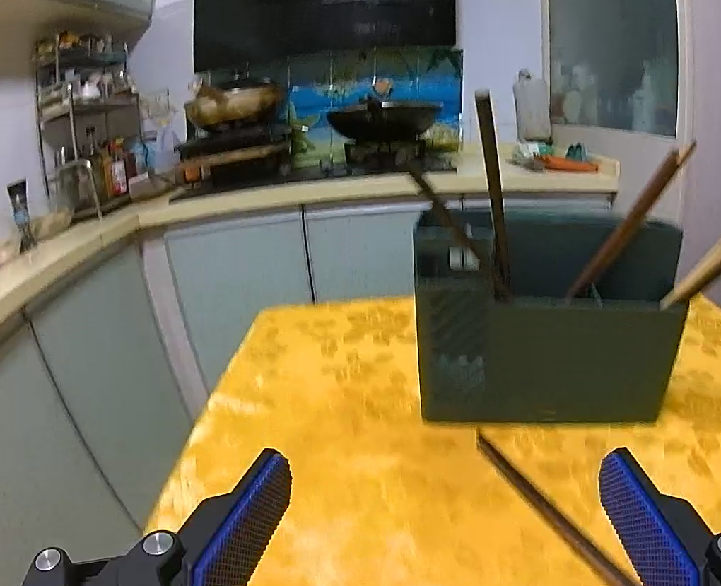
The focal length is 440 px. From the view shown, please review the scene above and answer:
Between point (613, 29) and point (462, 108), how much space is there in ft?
2.075

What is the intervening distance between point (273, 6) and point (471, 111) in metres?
0.766

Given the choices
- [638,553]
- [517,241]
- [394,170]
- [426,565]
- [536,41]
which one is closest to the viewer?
[638,553]

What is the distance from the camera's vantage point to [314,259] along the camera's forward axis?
1.029 m

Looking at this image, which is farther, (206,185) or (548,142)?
(548,142)

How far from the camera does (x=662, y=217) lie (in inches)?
28.82

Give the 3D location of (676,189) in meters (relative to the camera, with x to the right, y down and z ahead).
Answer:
(0.605, -0.227, 0.678)

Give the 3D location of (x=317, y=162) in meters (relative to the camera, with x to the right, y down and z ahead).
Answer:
(-0.142, -0.400, 1.296)

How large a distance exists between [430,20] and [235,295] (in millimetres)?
1001

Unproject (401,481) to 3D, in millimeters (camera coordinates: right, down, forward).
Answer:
(26, 135, 292)

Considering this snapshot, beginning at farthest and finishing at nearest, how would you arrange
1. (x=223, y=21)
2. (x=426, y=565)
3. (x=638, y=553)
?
(x=223, y=21) → (x=426, y=565) → (x=638, y=553)

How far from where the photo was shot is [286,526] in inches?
10.41

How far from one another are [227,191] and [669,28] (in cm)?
105.0

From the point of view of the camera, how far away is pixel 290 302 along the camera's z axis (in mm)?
1071

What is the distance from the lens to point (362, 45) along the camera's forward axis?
121.4 cm

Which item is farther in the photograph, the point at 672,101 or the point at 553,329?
the point at 672,101

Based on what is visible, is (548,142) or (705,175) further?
(548,142)

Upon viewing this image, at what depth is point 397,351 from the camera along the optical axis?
46.5cm

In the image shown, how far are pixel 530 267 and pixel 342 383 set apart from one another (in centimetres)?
21.1

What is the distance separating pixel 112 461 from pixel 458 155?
50.77 inches

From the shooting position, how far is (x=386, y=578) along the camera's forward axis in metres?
0.218

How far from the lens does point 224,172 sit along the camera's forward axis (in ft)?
3.820

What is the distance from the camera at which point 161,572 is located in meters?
0.064
